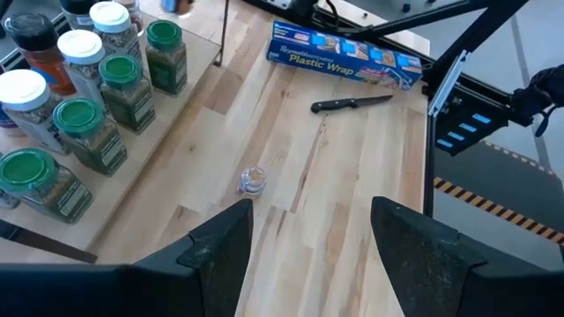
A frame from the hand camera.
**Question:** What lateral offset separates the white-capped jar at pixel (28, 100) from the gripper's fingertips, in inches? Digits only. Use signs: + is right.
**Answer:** -10.5

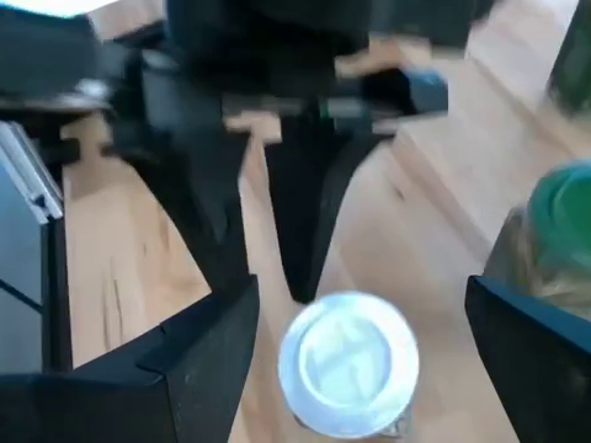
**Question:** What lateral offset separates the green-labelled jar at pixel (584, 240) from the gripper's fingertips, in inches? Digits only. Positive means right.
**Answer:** 2.9

